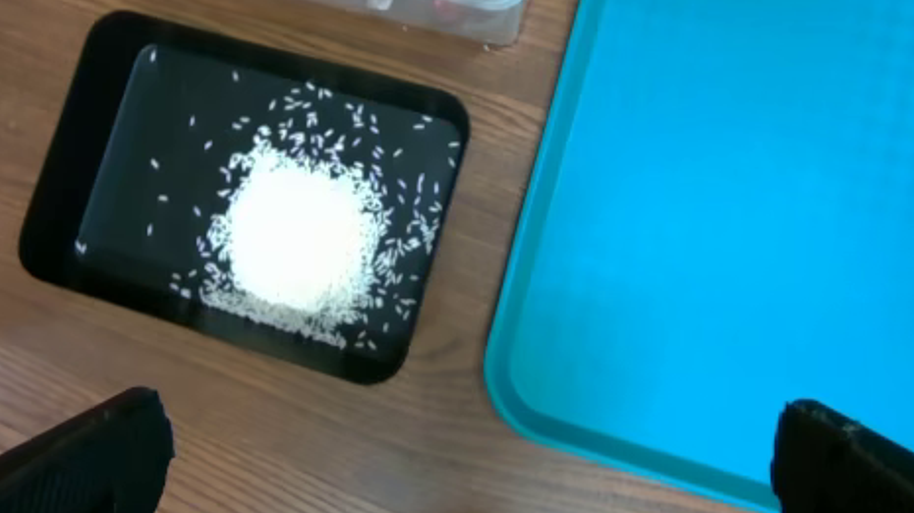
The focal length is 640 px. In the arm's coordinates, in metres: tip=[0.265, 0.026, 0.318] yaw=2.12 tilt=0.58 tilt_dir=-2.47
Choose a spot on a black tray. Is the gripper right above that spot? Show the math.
Black tray: pixel (211, 77)
Where the gripper would land: (510, 311)
Error right in the image ≈ -0.213 m
Error up in the image ≈ 0.160 m
Image right, in the arm's axes = (cos(yaw), sin(yaw)) = (cos(2.12), sin(2.12)) = (-0.522, 0.853)
Image up, in the arm's axes = (-sin(yaw), cos(yaw)) = (-0.853, -0.522)
Move = error right × image right + error up × image up = -0.213 × (-0.522, 0.853) + 0.160 × (-0.853, -0.522) = (-0.025, -0.265) m
New position = tip + move = (0.265, 0.026) + (-0.025, -0.265) = (0.240, -0.239) m
Length of the move = √((-0.025)² + (-0.265)²) = 0.266 m
Lined up (within 0.02 m)? 0.266 ≥ 0.02, so no
